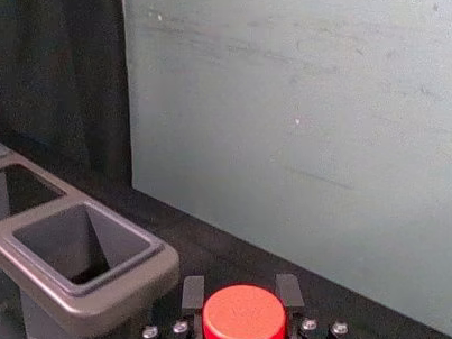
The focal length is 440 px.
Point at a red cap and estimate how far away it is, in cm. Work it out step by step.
Pixel: (245, 318)
Edges: (204, 333), (284, 333)
Apparent size = 284 − 204 = 80 px
Physical size ≈ 2.3 cm
Depth = focal length × physical size / apparent size = 440 × 2.3 / 80 = 12.6 cm
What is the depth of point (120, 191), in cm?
59.5
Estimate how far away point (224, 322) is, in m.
0.129
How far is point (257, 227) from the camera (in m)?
0.872
